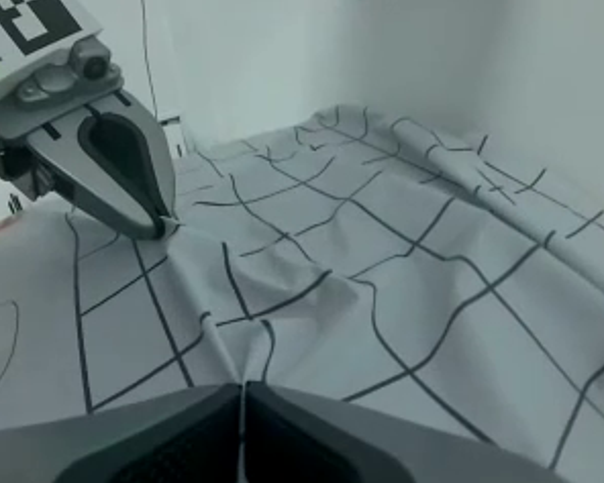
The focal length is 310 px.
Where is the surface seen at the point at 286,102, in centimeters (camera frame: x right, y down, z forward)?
(-2.7, -29.0, 61.4)

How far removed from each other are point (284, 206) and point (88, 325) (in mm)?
175

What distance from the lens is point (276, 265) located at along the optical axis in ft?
0.626

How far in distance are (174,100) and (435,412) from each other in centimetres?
121.6

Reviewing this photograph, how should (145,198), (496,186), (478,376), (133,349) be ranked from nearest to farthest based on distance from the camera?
(478,376), (133,349), (145,198), (496,186)

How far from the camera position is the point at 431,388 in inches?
5.40

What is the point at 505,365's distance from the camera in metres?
0.129

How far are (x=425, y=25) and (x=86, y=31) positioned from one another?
1.193 feet

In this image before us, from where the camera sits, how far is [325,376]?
13.7 centimetres

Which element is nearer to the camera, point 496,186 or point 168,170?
point 168,170

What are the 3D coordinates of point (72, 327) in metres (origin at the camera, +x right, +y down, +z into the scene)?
(-0.144, 0.056, 0.160)

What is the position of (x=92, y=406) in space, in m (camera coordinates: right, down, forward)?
(-0.106, 0.088, 0.127)

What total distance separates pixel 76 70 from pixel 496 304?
289mm

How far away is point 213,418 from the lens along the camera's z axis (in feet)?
0.260

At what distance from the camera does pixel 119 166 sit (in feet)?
0.676

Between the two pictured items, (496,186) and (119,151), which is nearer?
(119,151)

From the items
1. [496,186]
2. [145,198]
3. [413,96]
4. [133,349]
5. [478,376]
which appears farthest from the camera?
[413,96]

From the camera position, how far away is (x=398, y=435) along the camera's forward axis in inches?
2.79

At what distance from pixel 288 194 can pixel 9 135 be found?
0.221m

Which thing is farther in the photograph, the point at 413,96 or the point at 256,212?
the point at 413,96

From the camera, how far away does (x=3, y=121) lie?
5.04 inches

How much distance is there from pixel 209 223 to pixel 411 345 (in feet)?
0.590

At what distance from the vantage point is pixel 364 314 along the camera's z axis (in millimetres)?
157
